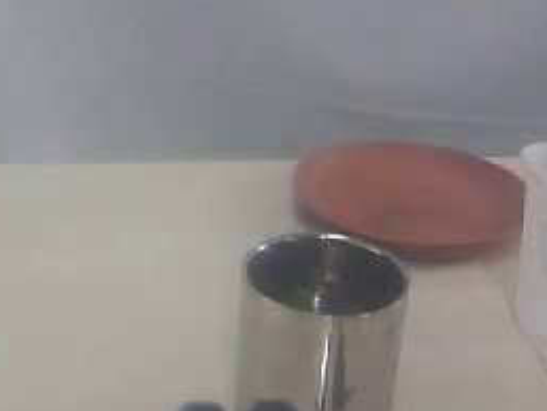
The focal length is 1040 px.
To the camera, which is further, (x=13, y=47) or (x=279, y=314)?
(x=13, y=47)

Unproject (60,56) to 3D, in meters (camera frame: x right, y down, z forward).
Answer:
(-0.213, -0.149, 1.046)

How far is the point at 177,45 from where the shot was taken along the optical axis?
1070 millimetres

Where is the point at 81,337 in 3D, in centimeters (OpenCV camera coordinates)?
(-9.6, 6.6, 52.4)

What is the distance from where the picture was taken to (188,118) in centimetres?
110.7

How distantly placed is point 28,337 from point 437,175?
32.2cm

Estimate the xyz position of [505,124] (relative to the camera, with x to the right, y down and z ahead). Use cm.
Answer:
(25.7, -9.0, 117.5)

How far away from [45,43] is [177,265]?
0.512m

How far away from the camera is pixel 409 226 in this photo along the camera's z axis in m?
0.656

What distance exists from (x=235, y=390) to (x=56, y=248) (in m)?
0.202

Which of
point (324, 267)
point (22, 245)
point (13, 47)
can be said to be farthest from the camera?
point (13, 47)

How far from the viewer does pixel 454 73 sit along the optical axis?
1.142 meters

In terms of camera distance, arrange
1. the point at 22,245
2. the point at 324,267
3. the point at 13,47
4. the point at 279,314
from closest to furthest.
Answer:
the point at 279,314, the point at 324,267, the point at 22,245, the point at 13,47

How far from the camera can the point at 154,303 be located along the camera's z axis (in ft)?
1.830

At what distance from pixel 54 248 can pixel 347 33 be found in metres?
0.575

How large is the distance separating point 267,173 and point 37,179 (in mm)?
155

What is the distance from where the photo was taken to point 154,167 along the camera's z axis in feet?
2.360

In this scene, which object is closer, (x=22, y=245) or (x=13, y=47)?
(x=22, y=245)

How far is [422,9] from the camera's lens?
3.629ft

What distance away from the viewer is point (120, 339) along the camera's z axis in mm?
524

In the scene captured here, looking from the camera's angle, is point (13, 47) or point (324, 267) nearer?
point (324, 267)

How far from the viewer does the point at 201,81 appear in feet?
3.586

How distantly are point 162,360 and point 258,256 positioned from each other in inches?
3.93
